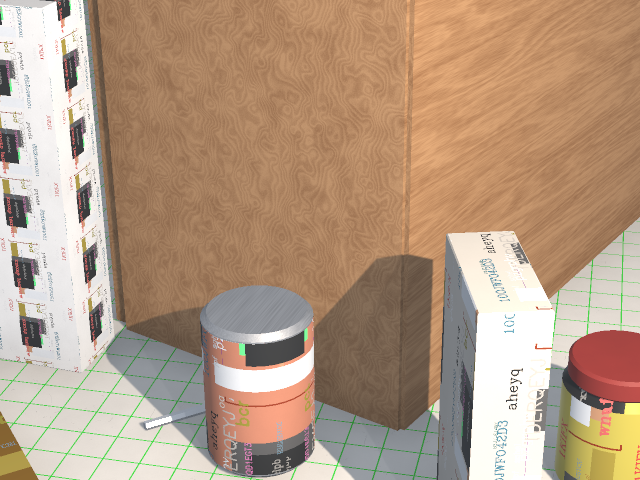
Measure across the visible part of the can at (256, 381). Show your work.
True size ≈ 7.1 cm
Endpoints: (204, 382), (313, 380)
Apparent size = √((313 − 204)² + (382 − 380)²) = 109 px
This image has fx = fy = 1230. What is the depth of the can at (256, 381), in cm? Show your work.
Depth = focal length × true size ÷ apparent size = 1230 × 7.1 ÷ 109 = 80.1 cm
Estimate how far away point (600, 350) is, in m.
0.779
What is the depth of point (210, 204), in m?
0.892
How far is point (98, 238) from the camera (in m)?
0.936
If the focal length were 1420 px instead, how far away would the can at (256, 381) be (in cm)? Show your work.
Depth = focal length × true size ÷ apparent size = 1420 × 7.1 ÷ 109 = 92.5 cm
